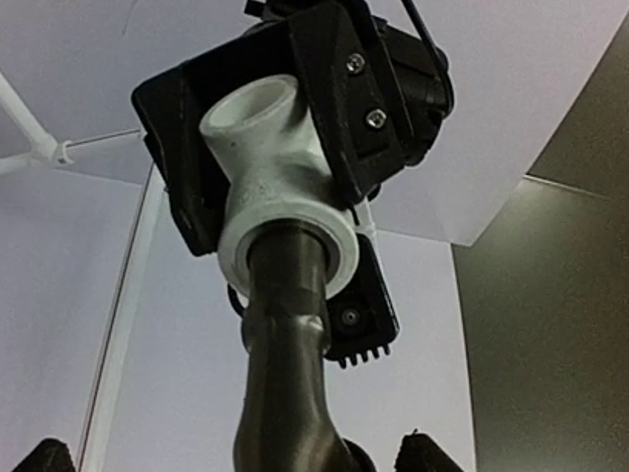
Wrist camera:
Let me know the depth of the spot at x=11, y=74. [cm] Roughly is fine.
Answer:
72
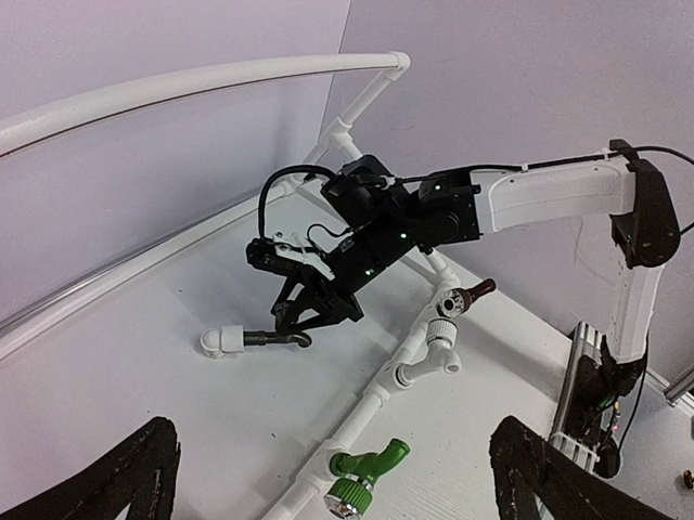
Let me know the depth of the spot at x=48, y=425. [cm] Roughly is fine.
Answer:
33
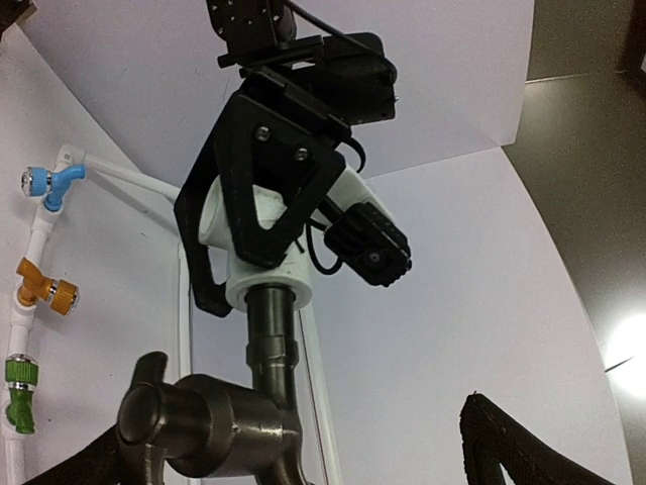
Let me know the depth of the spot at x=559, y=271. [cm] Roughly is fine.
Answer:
68
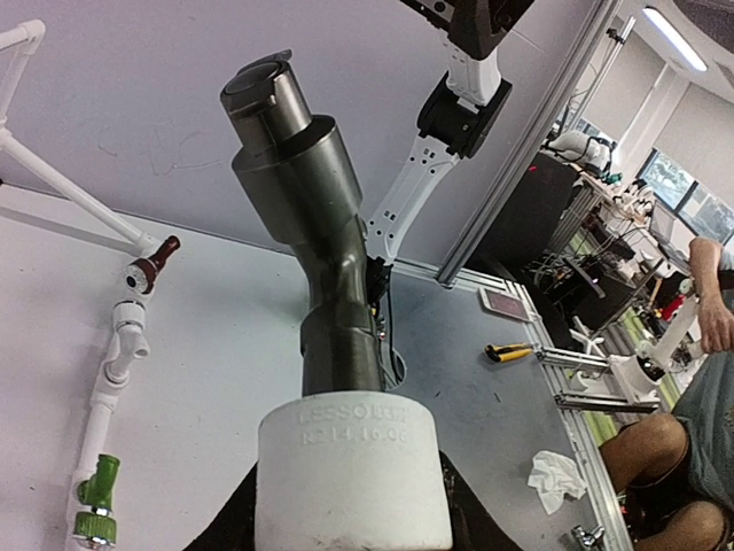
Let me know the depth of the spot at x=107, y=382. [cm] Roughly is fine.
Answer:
38
